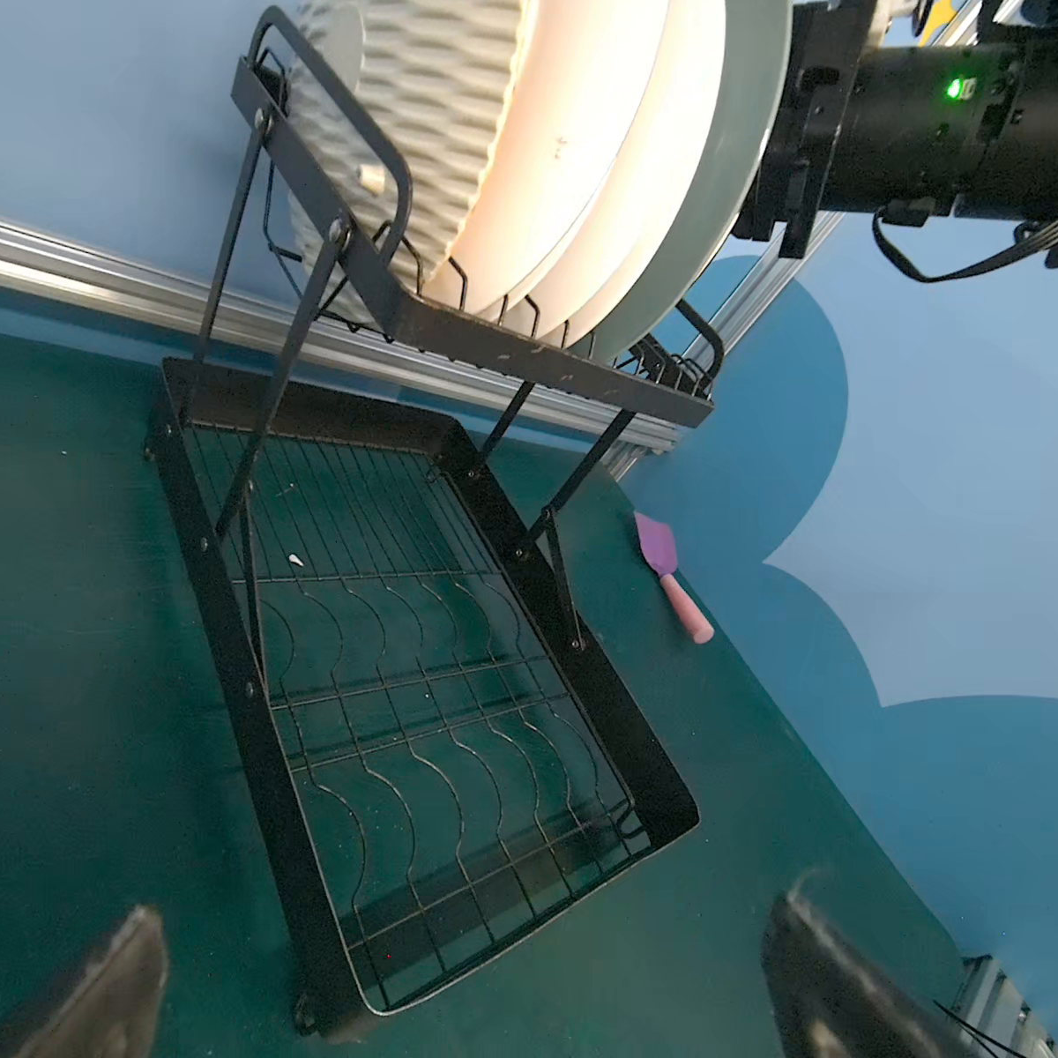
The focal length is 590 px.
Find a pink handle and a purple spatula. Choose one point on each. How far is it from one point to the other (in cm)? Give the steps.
Pink handle: at (684, 607), depth ≈ 69.7 cm
Purple spatula: at (655, 534), depth ≈ 77.2 cm
Offset across the image ≈ 8.6 cm
Depth offset = 77.2 - 69.7 = 7.5 cm
Straight-line distance = √(offset across the image² + depth offset²) = √(8.6² + 7.5²) = 11.4 cm
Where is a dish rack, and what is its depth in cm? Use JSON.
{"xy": [461, 773], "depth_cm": 41.1}
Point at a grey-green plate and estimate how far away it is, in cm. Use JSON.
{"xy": [755, 78], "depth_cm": 23.5}
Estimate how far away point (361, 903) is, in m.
0.33
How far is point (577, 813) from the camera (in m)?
0.44
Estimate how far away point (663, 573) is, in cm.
73.7
